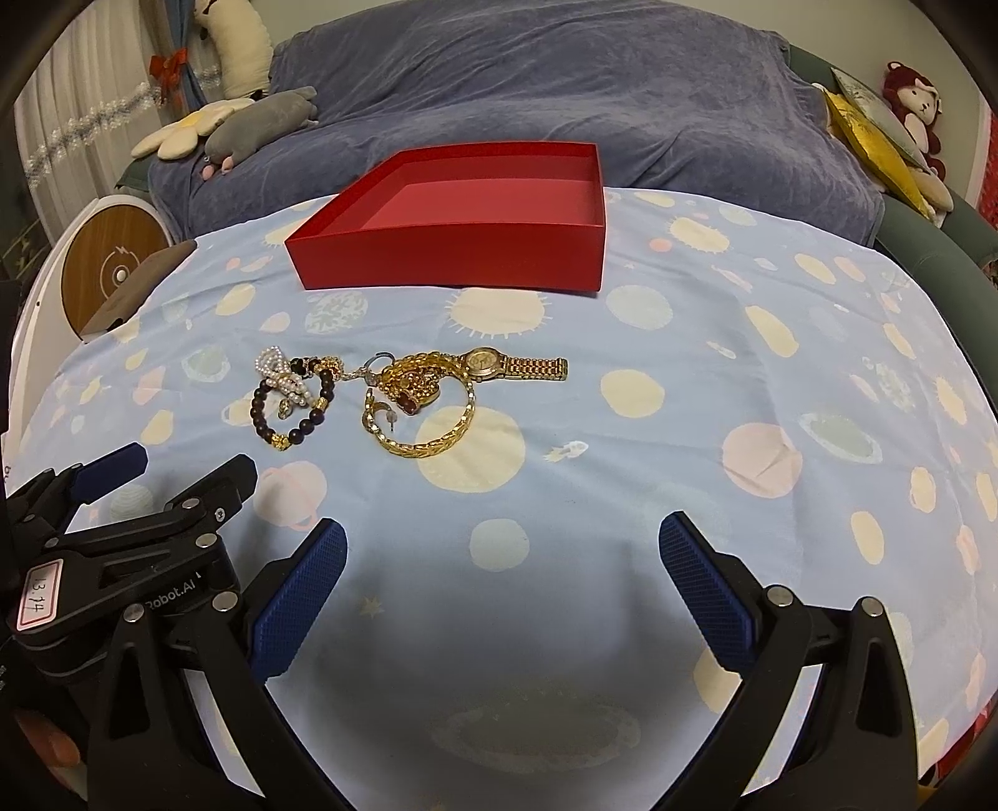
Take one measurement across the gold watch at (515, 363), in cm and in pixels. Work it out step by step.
Actual size ≈ 5.7 cm
Endpoints: (463, 364), (567, 363)
Apparent size = √((567 - 463)² + (364 - 363)²) = 104 px
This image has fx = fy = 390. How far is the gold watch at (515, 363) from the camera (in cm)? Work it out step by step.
Distance = focal length · actual size / apparent size = 390 · 5.7 / 104 = 21.4 cm
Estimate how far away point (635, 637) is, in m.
0.121
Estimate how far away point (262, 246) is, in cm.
35.8
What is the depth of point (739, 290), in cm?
24.8
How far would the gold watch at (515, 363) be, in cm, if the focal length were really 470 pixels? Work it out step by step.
Distance = focal length · actual size / apparent size = 470 · 5.7 / 104 = 25.8 cm
